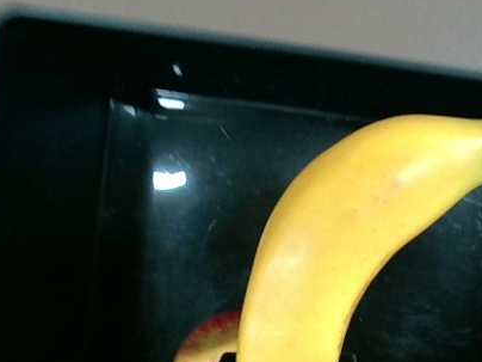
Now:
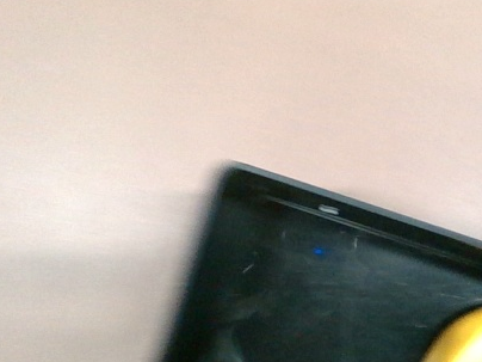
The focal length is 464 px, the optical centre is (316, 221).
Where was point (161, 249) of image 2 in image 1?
hidden
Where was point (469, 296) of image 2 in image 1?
hidden
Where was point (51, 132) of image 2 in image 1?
out of view
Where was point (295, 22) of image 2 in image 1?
out of view
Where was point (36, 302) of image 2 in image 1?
out of view
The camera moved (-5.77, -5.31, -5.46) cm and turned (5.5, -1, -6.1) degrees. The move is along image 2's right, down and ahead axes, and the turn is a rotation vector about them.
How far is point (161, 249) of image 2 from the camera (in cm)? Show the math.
In image 1: hidden, so can't triangulate
Depth ≈ 36.4 cm
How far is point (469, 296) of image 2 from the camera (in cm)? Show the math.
In image 1: hidden, so can't triangulate
Depth ≈ 35.4 cm
